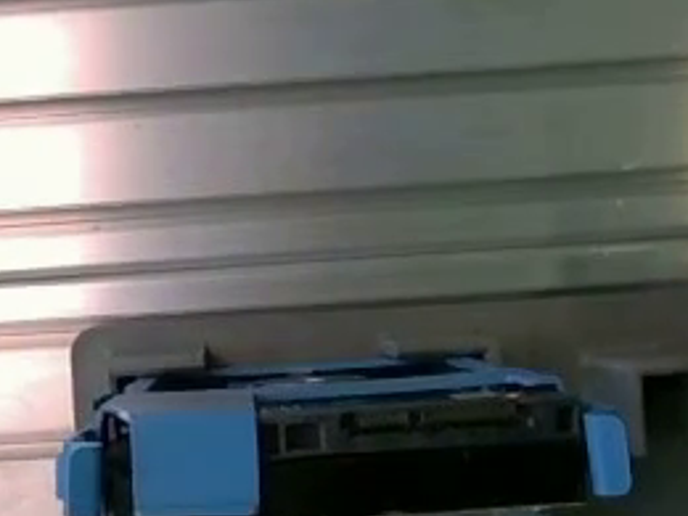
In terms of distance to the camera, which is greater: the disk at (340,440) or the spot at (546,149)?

the spot at (546,149)

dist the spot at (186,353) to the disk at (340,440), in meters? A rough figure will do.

0.15 m

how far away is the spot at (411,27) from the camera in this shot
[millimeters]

379 mm

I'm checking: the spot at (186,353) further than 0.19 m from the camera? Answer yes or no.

yes

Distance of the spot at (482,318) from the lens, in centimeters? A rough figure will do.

38 cm

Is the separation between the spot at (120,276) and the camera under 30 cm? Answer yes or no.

no

